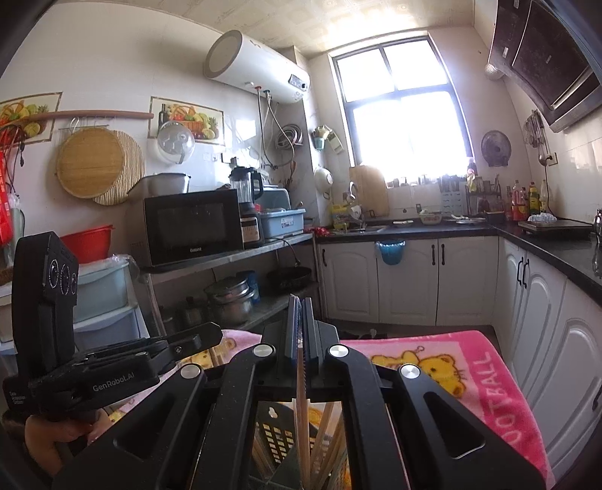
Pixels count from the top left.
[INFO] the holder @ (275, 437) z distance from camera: 20.9 centimeters
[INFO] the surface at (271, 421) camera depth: 20.5 centimeters
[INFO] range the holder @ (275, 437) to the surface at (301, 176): 189.8 centimeters
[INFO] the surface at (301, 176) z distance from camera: 191.1 centimeters
